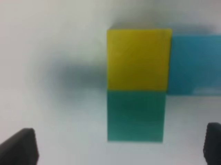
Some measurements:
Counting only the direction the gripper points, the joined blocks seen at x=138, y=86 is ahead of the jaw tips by 2.4 centimeters.
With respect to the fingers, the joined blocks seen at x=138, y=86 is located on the right.
